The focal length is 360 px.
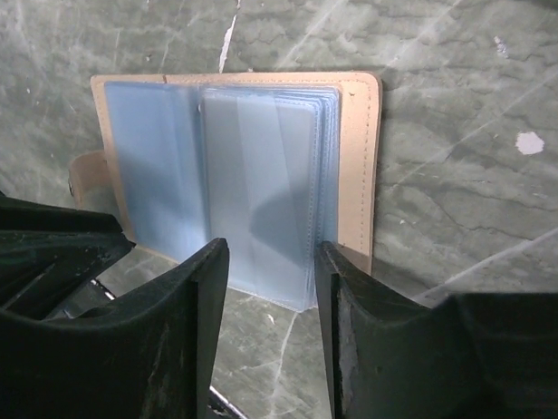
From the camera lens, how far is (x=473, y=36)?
10.4cm

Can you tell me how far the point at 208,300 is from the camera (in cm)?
11.4

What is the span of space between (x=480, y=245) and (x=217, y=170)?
0.112m

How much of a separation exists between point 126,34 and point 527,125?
0.585ft

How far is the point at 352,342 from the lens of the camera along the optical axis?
0.241 ft

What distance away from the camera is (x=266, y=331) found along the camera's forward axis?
197 millimetres

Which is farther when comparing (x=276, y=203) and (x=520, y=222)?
(x=276, y=203)

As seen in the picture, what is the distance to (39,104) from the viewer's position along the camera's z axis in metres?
0.238

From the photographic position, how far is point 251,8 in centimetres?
13.7

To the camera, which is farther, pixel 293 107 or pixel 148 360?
pixel 293 107

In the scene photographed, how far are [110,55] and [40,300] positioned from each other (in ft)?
0.429

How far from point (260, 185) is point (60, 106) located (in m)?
0.159

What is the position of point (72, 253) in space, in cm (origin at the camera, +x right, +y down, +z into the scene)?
(-10.6, 2.2, 18.3)

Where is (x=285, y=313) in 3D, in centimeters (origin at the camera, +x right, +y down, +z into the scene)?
(0.4, 5.3, 18.5)

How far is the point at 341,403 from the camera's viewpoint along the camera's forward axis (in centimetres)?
9.0

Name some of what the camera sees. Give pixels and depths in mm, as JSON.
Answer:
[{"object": "card holder", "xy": [260, 170], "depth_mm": 152}]

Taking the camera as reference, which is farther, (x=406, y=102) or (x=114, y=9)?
(x=114, y=9)

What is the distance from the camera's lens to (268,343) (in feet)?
0.655
